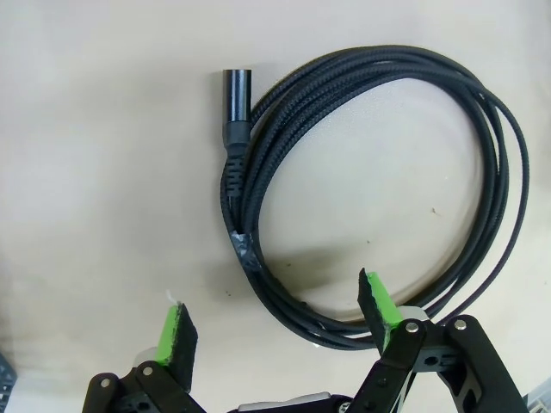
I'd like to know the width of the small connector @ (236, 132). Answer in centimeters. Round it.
1 centimeter
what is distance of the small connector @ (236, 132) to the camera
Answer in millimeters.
125 millimeters
